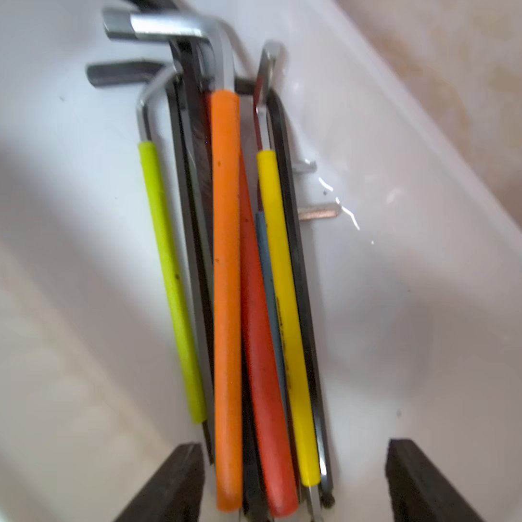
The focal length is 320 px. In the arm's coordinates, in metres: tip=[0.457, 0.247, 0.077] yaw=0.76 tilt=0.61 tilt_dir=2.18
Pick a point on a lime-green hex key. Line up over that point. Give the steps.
Lime-green hex key: pixel (171, 70)
Where the gripper would land: (279, 427)
Offset right in the picture: about -0.052 m
Offset up in the picture: about 0.147 m
Picture right, in the arm's axes = (cos(yaw), sin(yaw)) = (cos(0.76), sin(0.76)) = (0.725, 0.689)
Picture up, in the arm's axes = (-sin(yaw), cos(yaw)) = (-0.689, 0.725)
Move = offset right * picture right + offset up * picture up = -0.052 * (0.725, 0.689) + 0.147 * (-0.689, 0.725) = (-0.139, 0.071) m
Target = tip + move = (0.457, 0.247) + (-0.139, 0.071) = (0.318, 0.318) m
Distance to move = sqrt((-0.139)^2 + 0.071^2) = 0.156 m
Lined up already (within 0.02 m)? 0.156 >= 0.02, so no
